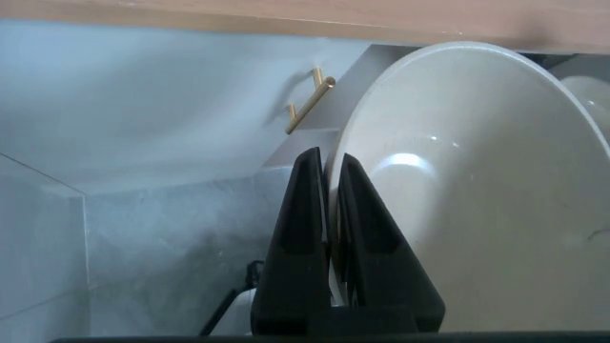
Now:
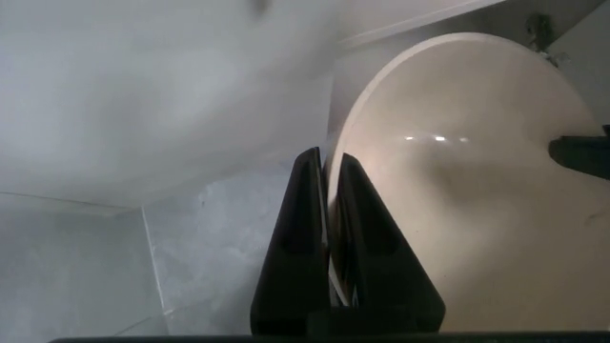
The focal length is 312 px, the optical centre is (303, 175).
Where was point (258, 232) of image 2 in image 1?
[186, 230]
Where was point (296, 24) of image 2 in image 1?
[278, 132]
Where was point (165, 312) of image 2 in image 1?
[89, 288]
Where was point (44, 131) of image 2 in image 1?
[129, 152]
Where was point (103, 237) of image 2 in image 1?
[60, 215]
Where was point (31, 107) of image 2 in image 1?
[143, 145]
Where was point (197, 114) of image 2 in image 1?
[203, 154]
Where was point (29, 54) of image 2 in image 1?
[173, 133]
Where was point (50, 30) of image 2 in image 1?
[191, 128]
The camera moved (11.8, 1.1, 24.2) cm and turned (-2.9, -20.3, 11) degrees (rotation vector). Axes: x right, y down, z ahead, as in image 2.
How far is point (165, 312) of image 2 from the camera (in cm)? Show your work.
Same point in image 1: (89, 288)
Lens distortion: small
With the camera's turn undone = (89, 288) rotated by (2.9, 20.3, -11) degrees = (245, 279)
Parallax in x = 245 - 165 = 80 px
Pixels from centre = 245 - 303 = -58 px
Depth = (focal length * move right - pixels from centre * move ahead) / parallax = (312 * 11.8 - (-58) * 24.2) / 80 = (3681.6 - (-1403.6)) / 80 = 5085.2 / 80 = 63.6 cm
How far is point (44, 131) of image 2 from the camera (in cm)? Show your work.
Same point in image 1: (129, 152)
Lens distortion: small
With the camera's turn undone = (129, 152) rotated by (2.9, 20.3, -11) degrees = (251, 160)
Parallax in x = 251 - 44 = 207 px
Pixels from centre = 251 - 303 = -52 px
Depth = (focal length * move right - pixels from centre * move ahead) / parallax = (312 * 11.8 - (-52) * 24.2) / 207 = (3681.6 - (-1258.4)) / 207 = 4940 / 207 = 23.9 cm
